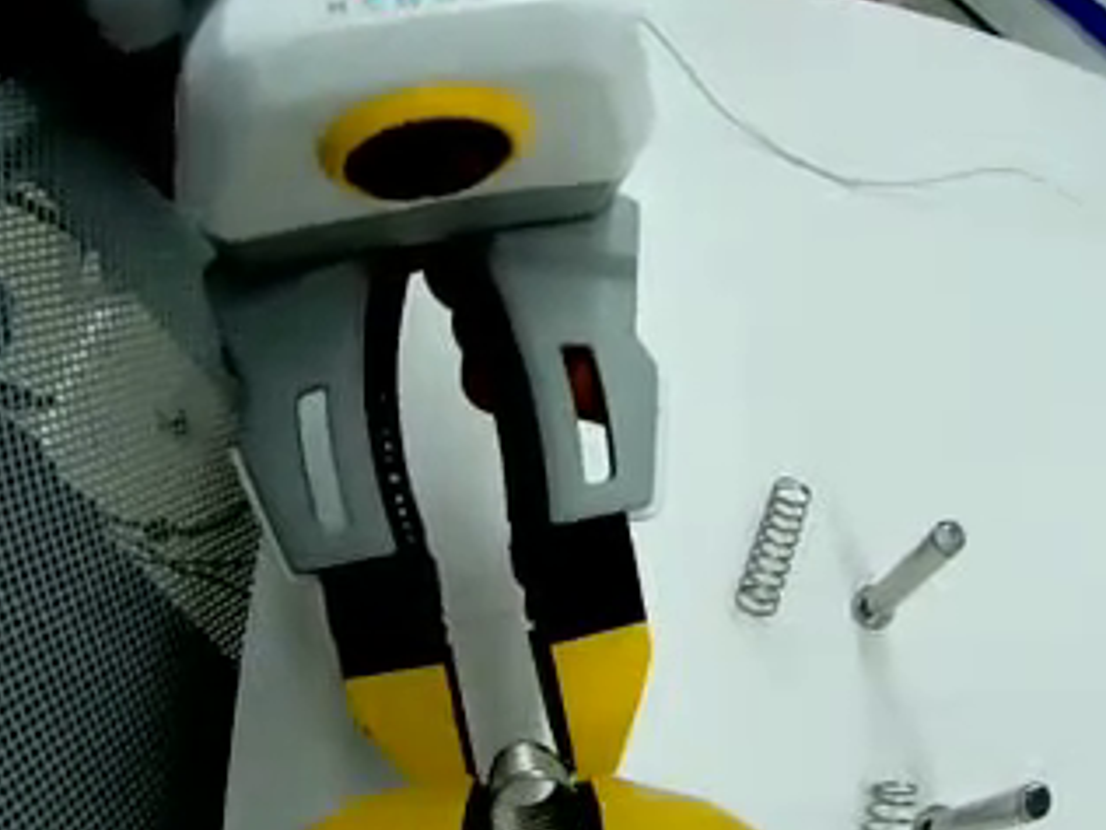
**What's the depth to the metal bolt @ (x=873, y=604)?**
about 9.2 in

